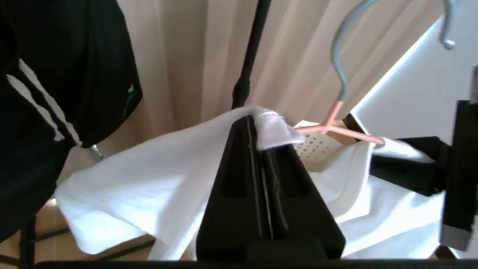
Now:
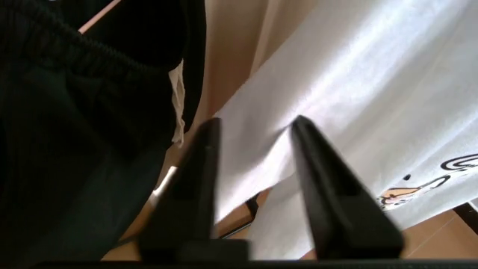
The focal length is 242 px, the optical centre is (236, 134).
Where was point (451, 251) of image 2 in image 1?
out of view
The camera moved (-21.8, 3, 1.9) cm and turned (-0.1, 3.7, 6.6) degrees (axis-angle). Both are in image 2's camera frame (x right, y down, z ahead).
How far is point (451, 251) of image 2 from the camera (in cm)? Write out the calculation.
Match in image 1: out of view, so can't triangulate
Depth by eye: about 114.8 cm
